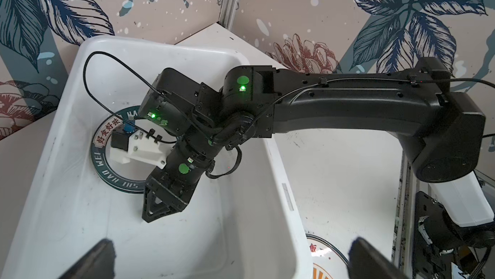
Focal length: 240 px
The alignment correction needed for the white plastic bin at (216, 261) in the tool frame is 2.0cm to the left and 29.7cm down.
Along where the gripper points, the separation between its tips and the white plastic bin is 19.1cm.
